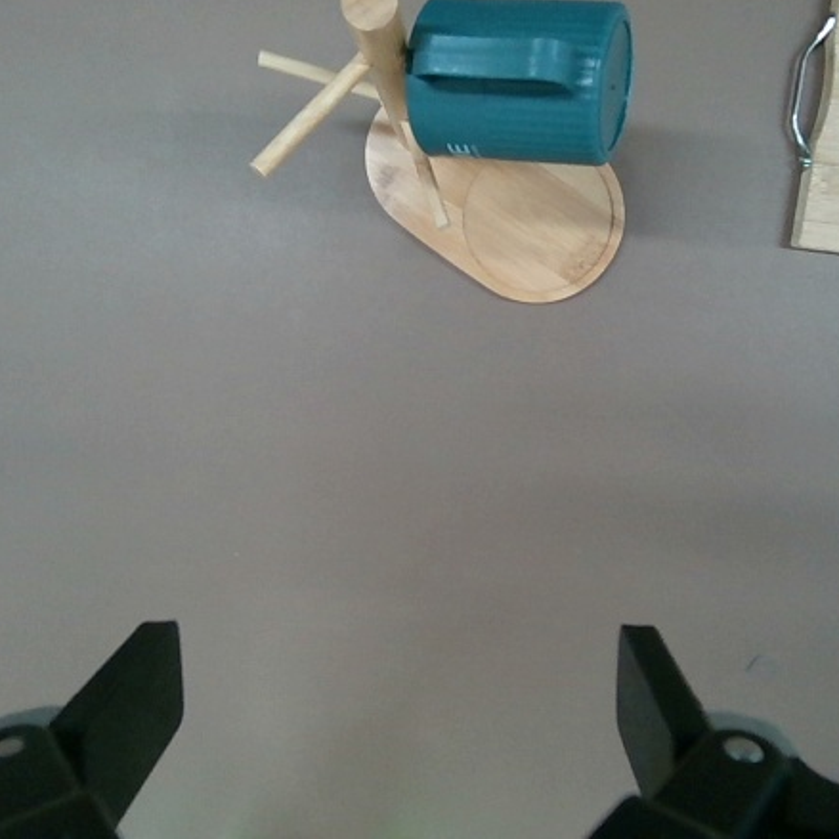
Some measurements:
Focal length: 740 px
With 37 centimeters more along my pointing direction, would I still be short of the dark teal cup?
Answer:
nope
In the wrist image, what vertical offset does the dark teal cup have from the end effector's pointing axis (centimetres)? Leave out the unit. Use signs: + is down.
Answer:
-19.0
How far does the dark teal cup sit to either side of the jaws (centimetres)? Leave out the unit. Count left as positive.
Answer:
-4.1
